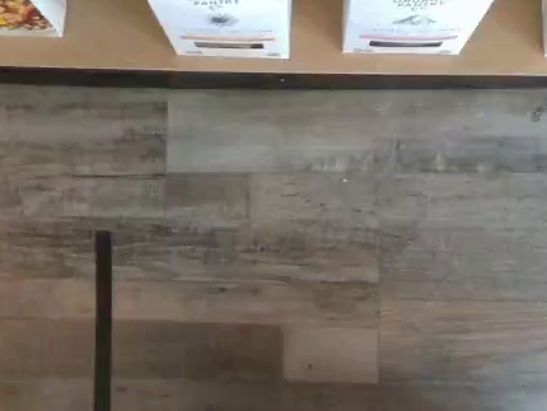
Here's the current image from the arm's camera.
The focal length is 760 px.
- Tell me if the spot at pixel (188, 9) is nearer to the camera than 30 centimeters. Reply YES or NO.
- NO.
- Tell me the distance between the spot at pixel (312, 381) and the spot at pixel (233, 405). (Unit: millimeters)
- 94 millimeters.
